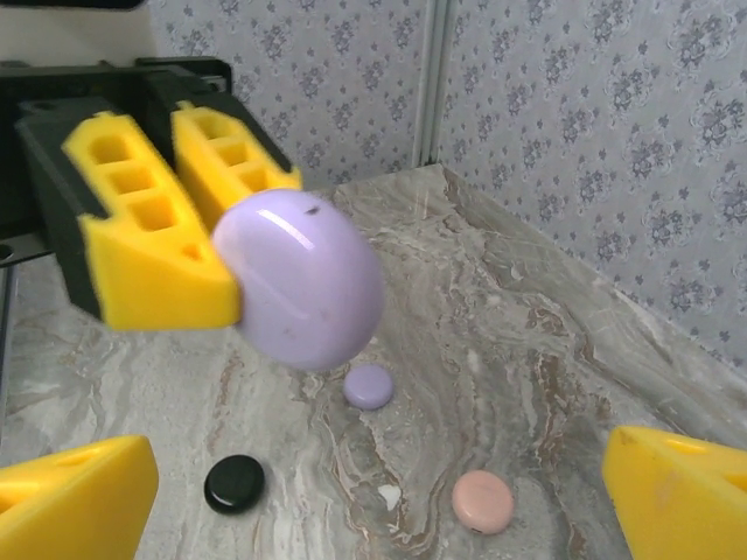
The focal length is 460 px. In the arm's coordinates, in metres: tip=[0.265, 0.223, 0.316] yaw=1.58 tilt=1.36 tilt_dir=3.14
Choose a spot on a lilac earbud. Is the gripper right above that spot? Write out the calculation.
Lilac earbud: pixel (307, 271)
Where the gripper would land: below the picture
Offset right in the picture ≈ -0.018 m
Offset up in the picture ≈ 0.029 m
Picture right, in the arm's axes = (cos(yaw), sin(yaw)) = (cos(1.58), sin(1.58)) = (-0.009, 1.000)
Picture up, in the arm's axes = (-sin(yaw), cos(yaw)) = (-1.000, -0.009)
Move = offset right × picture right + offset up × picture up = -0.018 × (-0.009, 1.000) + 0.029 × (-1.000, -0.009) = (-0.029, -0.018) m
Goal = tip + move = (0.265, 0.223) + (-0.029, -0.018) = (0.236, 0.205) m
Length of the move = √((-0.029)² + (-0.018)²) = 0.034 m
Lined up (within 0.02 m)? 0.034 ≥ 0.02, so no
